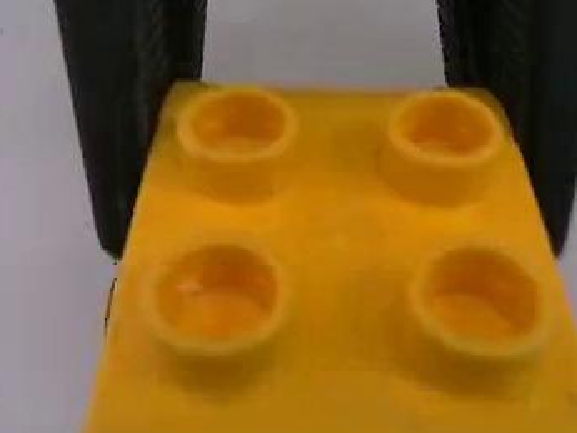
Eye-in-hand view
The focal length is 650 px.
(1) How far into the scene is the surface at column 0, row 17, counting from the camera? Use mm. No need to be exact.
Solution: 193 mm.
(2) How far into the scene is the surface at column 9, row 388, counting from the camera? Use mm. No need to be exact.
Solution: 115 mm.
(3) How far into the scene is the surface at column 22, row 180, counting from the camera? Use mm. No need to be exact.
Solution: 148 mm.
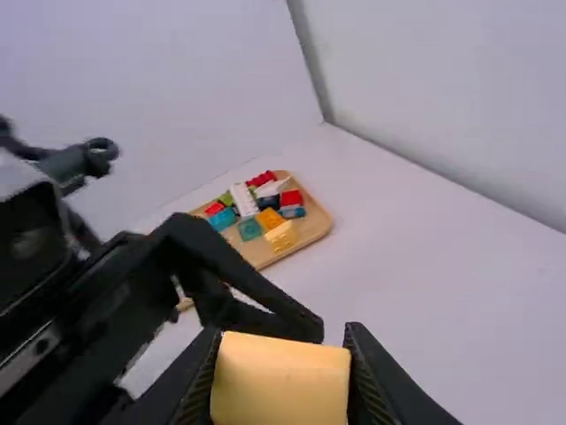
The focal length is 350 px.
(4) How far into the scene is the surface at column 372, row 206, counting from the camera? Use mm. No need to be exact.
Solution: 548 mm.
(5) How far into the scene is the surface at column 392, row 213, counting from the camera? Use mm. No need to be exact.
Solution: 518 mm.
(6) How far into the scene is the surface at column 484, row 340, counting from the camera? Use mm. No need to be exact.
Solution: 325 mm.
